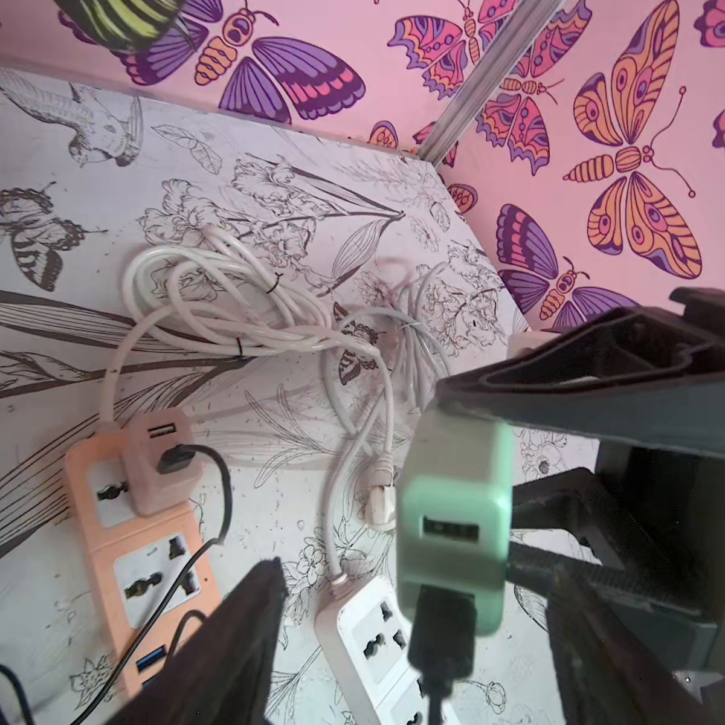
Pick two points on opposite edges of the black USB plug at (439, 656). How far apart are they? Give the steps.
True size ≈ 1.5 cm
Edge pixels: (407, 653), (474, 660)
Apparent size = √((474 − 407)² + (660 − 653)²) = 67 px
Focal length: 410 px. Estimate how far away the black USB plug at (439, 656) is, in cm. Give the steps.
Depth = focal length × true size / apparent size = 410 × 1.5 / 67 = 9.2 cm
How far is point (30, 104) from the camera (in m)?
0.326
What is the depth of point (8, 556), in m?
0.206
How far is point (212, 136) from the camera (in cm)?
43.5
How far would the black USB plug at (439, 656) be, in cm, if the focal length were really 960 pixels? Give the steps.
Depth = focal length × true size / apparent size = 960 × 1.5 / 67 = 21.5 cm
